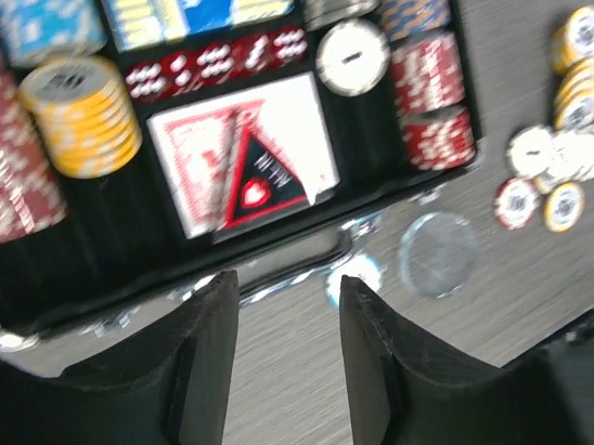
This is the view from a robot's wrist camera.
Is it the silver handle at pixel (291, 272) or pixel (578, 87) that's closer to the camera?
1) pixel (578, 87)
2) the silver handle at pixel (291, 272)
2) the silver handle at pixel (291, 272)

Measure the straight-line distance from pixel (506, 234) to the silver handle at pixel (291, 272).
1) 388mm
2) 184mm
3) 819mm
2) 184mm

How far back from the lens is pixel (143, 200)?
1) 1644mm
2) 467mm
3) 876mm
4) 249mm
4) 249mm

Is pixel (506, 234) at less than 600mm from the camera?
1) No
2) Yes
2) Yes

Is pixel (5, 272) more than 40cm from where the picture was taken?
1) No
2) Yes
1) No

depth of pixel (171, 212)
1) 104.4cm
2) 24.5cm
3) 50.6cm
2) 24.5cm

